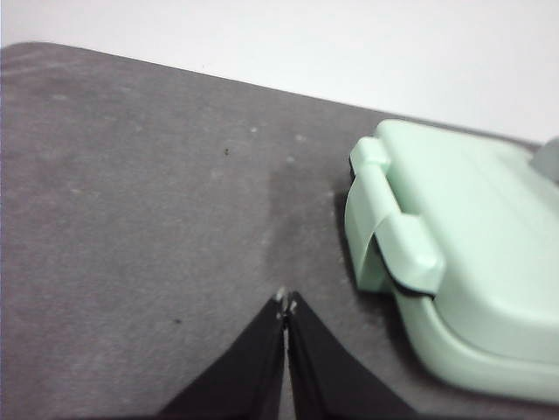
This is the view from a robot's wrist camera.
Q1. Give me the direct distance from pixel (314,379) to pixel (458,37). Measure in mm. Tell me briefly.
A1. Roughly 730 mm.

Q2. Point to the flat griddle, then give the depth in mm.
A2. (472,262), 225 mm

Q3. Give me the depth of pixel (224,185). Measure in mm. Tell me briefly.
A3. I'd estimate 409 mm.

